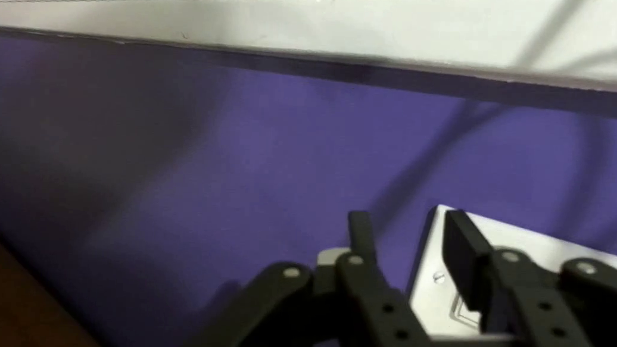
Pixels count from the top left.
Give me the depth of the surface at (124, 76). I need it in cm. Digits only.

48.7

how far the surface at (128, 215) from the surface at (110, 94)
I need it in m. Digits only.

0.147

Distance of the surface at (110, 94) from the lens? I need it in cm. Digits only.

50.5

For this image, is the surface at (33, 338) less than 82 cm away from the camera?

Yes.

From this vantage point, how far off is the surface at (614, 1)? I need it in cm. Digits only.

19.9

